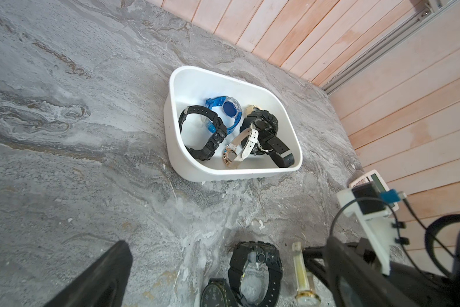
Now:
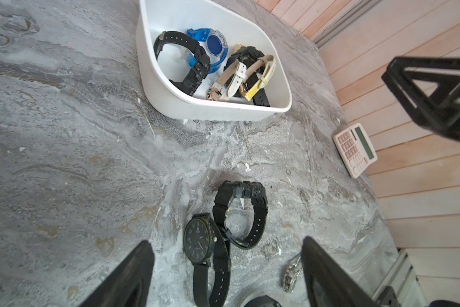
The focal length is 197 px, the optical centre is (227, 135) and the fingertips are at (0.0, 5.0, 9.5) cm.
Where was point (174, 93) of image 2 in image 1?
[195, 166]
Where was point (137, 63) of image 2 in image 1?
[164, 132]
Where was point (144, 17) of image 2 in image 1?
[172, 98]
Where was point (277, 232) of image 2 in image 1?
[294, 295]
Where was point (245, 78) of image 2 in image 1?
[258, 141]
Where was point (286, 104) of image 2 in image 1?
[297, 162]
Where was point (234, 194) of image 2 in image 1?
[248, 258]
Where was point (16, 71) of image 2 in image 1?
[71, 151]
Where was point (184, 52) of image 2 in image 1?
[204, 120]
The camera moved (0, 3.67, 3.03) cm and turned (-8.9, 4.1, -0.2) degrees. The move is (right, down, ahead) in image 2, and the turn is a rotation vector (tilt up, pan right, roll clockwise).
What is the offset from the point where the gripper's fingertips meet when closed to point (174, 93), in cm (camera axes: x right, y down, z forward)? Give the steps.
Match in image 1: (195, 166)
Lens distortion: small, but non-square pixels can throw off triangulation
Estimated depth: about 19.2 cm
Right of the camera: about -5.1 cm
Down from the camera: about -3.8 cm
From the fingertips = (right, down, depth) - fingertips = (-5.1, -3.8, 19.2) - (0.0, 5.0, 9.5) = (-5.1, -8.8, 9.7) cm
Between the fingers? no
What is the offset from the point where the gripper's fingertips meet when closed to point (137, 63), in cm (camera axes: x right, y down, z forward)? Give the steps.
Match in image 1: (164, 132)
Lens distortion: small, but non-square pixels can throw off triangulation
Estimated depth: about 25.2 cm
Right of the camera: about -11.4 cm
Down from the camera: about -8.7 cm
From the fingertips = (right, down, depth) - fingertips = (-11.4, -8.7, 25.2) - (0.0, 5.0, 9.5) = (-11.4, -13.7, 15.7) cm
Between the fingers? no
